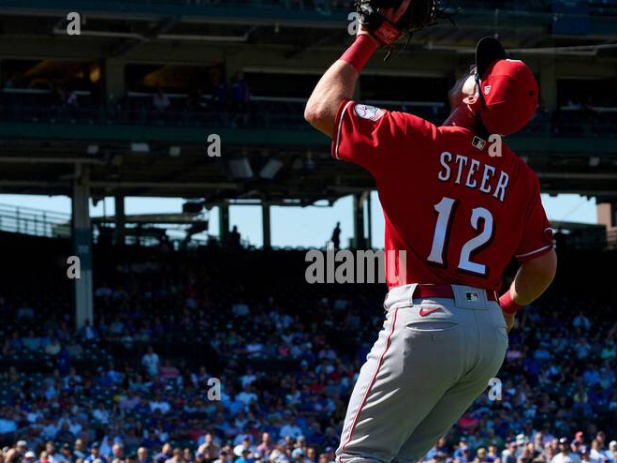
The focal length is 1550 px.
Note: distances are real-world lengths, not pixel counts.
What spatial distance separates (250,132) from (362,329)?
534cm

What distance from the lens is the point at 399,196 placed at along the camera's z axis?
5671 mm

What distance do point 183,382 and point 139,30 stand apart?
868 centimetres

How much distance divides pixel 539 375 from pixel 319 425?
624 centimetres

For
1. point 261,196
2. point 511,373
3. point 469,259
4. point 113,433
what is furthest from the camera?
point 261,196

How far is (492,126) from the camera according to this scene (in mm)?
5752

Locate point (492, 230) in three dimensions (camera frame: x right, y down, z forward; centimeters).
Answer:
(69, -1, 579)

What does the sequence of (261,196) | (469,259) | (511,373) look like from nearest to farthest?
(469,259), (511,373), (261,196)

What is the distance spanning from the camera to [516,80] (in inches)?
225

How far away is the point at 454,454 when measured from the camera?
28815 mm

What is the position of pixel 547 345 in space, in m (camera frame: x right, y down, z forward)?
(5.65, 2.69, 36.41)

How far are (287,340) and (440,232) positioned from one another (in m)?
29.8

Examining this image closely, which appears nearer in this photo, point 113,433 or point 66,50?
point 113,433

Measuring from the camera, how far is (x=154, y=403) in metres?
31.3

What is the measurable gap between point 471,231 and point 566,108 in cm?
3431

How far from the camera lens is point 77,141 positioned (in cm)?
3552

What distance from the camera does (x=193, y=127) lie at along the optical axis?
3624 cm

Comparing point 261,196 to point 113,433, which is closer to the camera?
point 113,433

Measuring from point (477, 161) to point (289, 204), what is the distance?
1412 inches

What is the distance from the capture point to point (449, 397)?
5.90 meters

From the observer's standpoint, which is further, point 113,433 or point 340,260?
point 340,260

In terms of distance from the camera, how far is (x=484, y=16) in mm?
37206

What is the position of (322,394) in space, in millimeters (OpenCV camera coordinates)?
(295, 3427, 32560)
